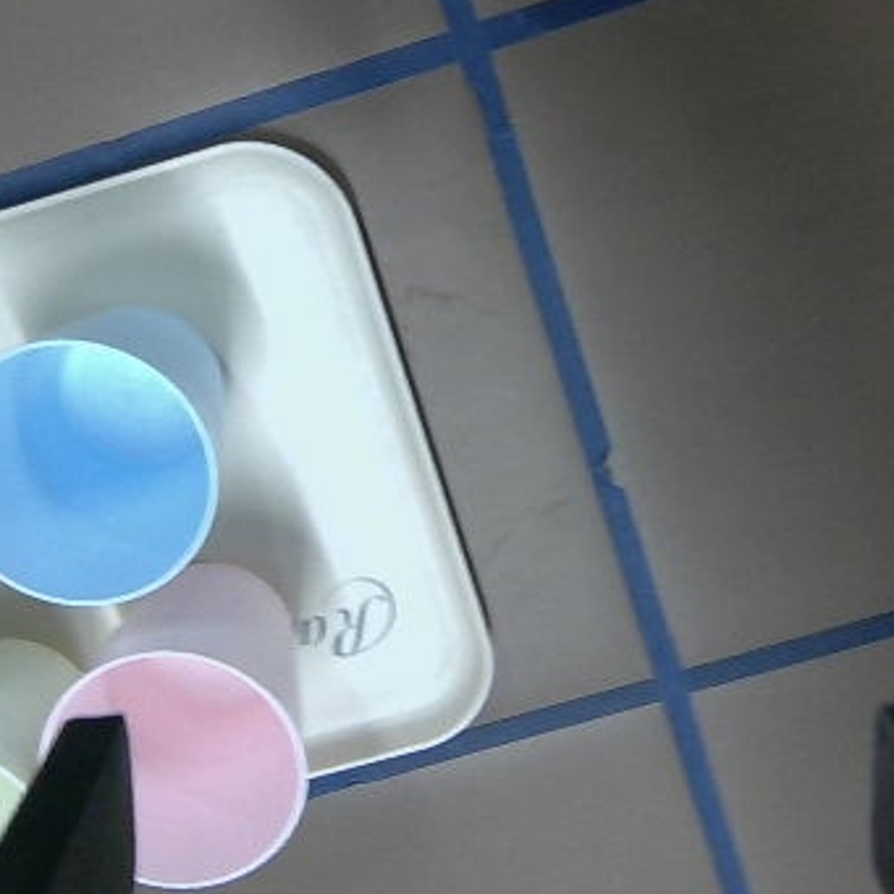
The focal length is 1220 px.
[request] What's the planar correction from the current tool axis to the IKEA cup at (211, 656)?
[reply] Left 67 millimeters; down 63 millimeters
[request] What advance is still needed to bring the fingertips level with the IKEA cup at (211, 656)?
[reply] 176 millimeters
